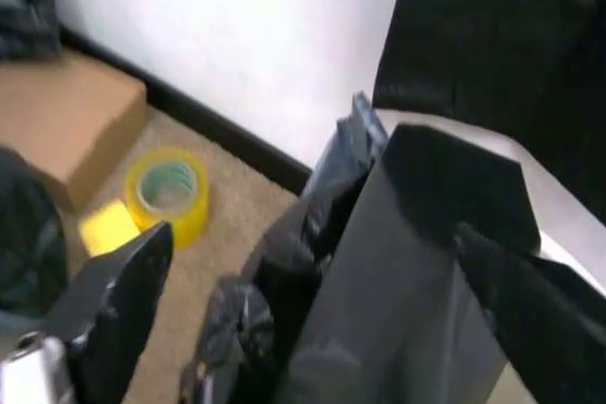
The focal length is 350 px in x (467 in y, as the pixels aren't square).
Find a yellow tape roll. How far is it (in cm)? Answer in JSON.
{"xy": [167, 183], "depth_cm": 56.0}
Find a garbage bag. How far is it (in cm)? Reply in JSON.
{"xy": [0, 243], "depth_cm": 36.7}
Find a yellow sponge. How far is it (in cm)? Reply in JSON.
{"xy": [107, 229], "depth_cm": 48.5}
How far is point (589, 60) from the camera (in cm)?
29.6
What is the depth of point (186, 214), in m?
0.501
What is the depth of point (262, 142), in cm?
57.6
